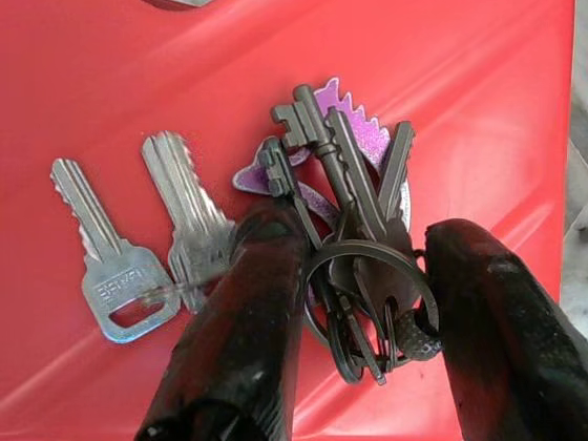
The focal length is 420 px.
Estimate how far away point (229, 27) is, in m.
0.115
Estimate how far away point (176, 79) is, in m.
0.112
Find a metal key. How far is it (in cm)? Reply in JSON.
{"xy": [122, 271], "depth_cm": 10.7}
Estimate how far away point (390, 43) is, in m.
0.129
